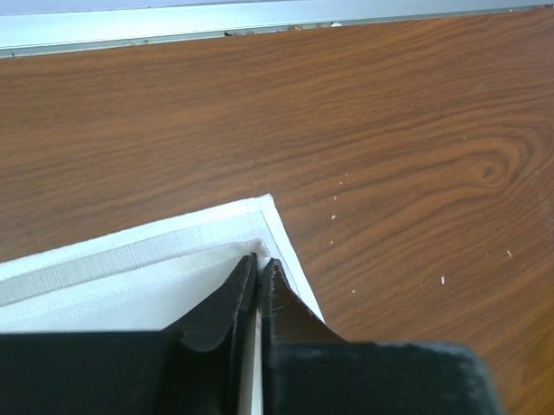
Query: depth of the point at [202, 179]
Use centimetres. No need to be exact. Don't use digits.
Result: twenty-three centimetres
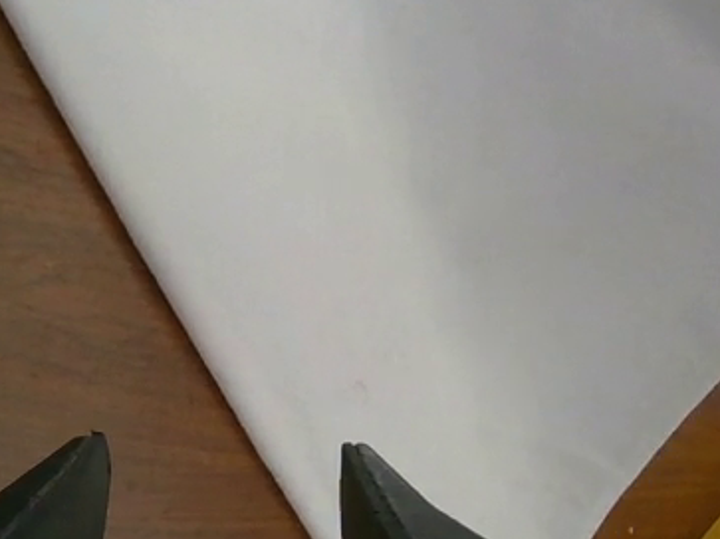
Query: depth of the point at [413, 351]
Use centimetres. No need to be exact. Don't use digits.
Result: thirty-nine centimetres
